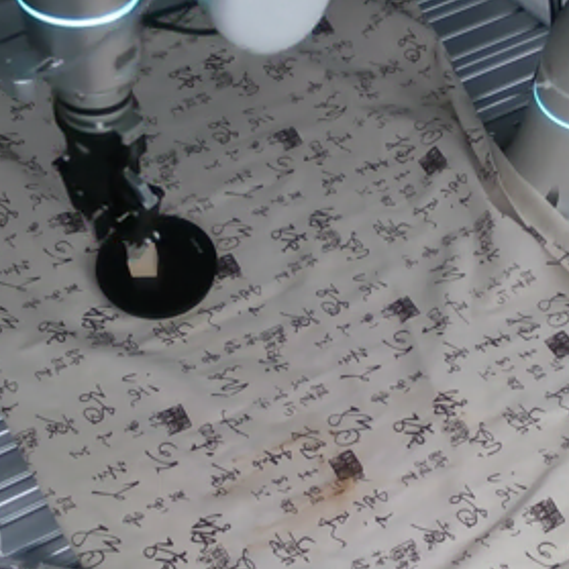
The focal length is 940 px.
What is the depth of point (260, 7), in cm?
69.5
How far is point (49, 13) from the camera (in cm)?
75.1
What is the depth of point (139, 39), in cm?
81.9
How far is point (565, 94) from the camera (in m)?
1.048
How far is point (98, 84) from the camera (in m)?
0.811
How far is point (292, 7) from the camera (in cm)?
71.0
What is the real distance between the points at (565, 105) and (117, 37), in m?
0.518
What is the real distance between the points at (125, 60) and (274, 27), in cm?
16.4
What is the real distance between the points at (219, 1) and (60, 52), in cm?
16.9
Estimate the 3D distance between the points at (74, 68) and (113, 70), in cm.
3.2
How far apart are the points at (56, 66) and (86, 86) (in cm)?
2.9
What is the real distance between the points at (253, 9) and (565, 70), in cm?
45.4
